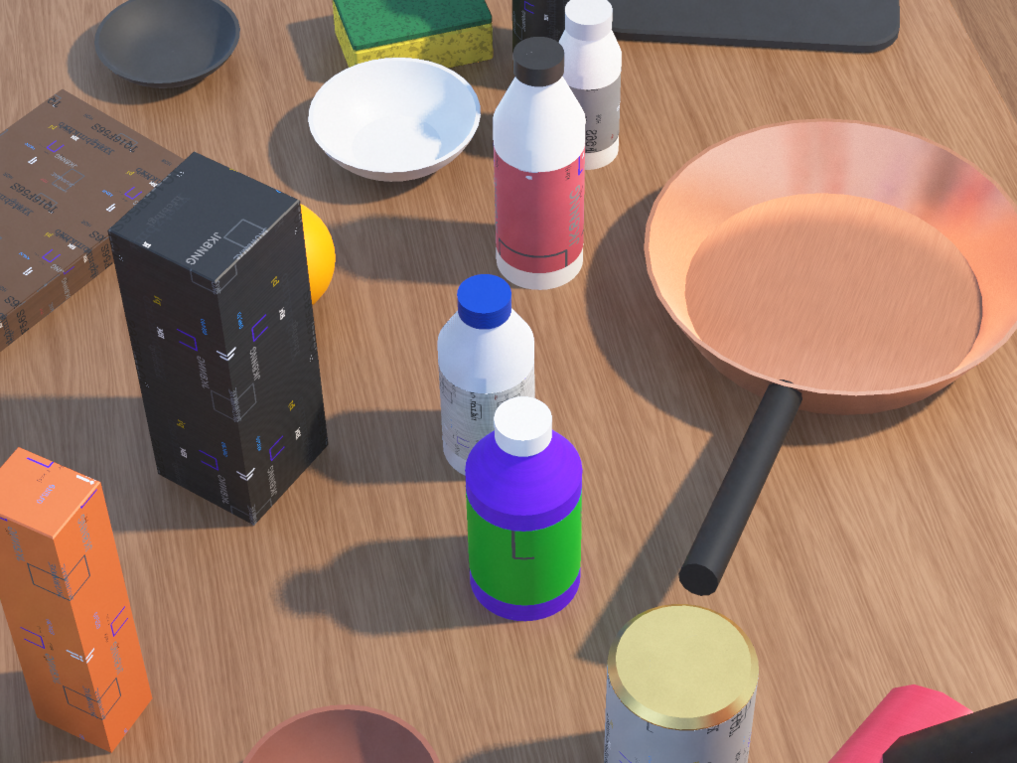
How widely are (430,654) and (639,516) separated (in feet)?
0.498

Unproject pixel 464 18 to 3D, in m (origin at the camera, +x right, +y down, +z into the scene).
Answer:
(-0.030, -0.250, 1.521)

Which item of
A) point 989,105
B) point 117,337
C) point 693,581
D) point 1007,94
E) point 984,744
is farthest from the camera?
point 1007,94

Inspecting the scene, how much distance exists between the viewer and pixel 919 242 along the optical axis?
1.419 meters

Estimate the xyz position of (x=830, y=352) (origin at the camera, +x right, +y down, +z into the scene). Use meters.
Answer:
(0.198, -0.018, 1.357)

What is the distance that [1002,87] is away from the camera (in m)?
2.691

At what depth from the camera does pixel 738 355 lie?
4.450ft

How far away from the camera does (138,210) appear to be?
1.163 m

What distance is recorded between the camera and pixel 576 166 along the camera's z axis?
1.337 meters

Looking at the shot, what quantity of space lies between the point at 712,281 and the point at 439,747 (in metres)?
0.378

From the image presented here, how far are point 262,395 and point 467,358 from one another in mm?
115

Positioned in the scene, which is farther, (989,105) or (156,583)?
(989,105)

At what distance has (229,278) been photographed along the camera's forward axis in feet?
3.735

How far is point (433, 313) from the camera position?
138.9 cm

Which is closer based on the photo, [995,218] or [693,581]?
[693,581]

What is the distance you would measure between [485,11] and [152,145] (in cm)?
24.9

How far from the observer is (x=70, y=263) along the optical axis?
1388mm
